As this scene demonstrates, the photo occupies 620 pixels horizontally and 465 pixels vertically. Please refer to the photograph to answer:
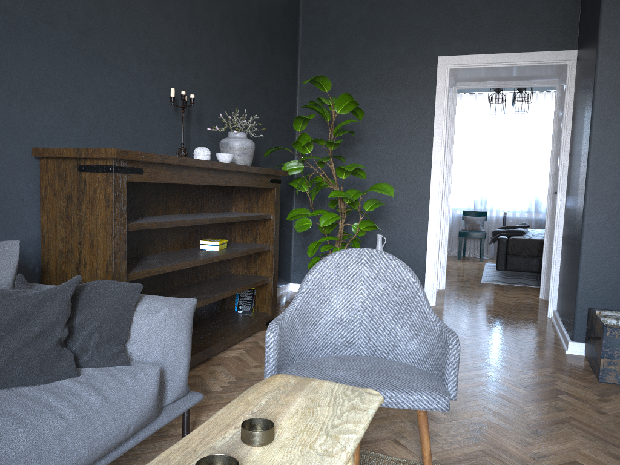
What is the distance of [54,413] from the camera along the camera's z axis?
1.48m

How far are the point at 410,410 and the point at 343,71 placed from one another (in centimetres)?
358

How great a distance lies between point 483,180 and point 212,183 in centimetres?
705

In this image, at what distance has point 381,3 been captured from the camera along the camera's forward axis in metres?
5.01

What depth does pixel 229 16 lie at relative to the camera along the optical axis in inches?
157

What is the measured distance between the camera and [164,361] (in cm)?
195

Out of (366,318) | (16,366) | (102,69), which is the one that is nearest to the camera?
(16,366)

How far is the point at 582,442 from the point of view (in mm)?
2287

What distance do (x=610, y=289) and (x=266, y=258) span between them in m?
2.37

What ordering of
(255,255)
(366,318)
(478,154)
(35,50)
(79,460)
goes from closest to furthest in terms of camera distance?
(79,460)
(366,318)
(35,50)
(255,255)
(478,154)

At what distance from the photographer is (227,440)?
3.35ft

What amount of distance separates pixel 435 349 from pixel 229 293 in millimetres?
1821

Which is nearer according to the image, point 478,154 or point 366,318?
point 366,318

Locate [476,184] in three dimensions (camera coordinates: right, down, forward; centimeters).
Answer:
(283, -96, 913)

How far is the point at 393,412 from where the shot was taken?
2536 mm

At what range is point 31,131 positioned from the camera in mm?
2379

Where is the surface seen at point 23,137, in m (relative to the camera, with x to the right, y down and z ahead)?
(-1.25, -0.45, 2.34)

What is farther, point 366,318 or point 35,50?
point 35,50

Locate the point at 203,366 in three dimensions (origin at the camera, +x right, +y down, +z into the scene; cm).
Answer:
(-61, 72, 309)

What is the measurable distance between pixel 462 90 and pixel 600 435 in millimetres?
7918

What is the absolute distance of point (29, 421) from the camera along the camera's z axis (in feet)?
4.64

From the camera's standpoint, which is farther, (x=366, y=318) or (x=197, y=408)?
(x=197, y=408)

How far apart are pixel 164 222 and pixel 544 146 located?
25.4 ft
